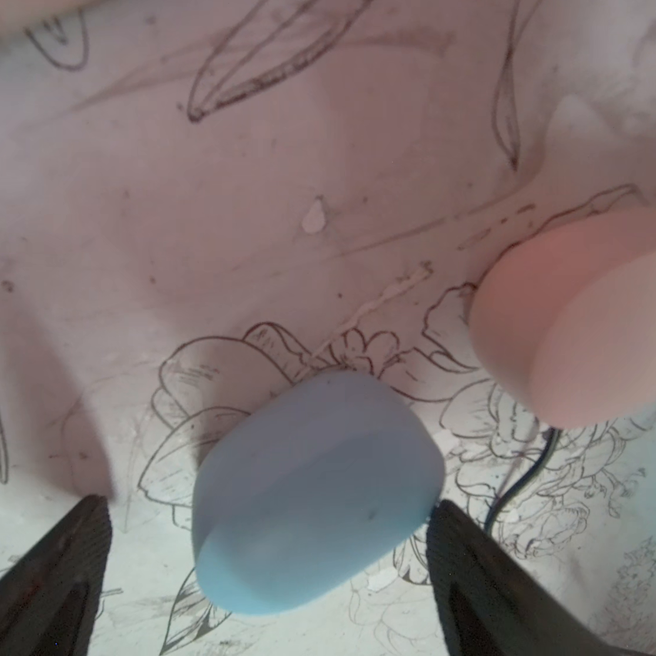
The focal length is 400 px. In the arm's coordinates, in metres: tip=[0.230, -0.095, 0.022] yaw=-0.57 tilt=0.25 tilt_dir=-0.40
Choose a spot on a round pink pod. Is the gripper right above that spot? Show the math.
Round pink pod: at (615, 304)
Spot straight below the gripper: (270, 519)
Gap right in the image ≈ 0.067 m
Gap up in the image ≈ 0.051 m
Image right, in the arm's axes = (cos(yaw), sin(yaw)) = (cos(-0.57), sin(-0.57)) = (0.842, -0.540)
Image up, in the arm's axes = (-sin(yaw), cos(yaw)) = (0.540, 0.842)
Move = gap right × image right + gap up × image up = 0.067 × (0.842, -0.540) + 0.051 × (0.540, 0.842) = (0.084, 0.007) m
Goal = tip + move = (0.230, -0.095) + (0.084, 0.007) = (0.314, -0.088) m
Distance to move = √(0.084² + 0.007²) = 0.084 m
Lined up (within 0.02 m)? 0.084 ≥ 0.02, so no
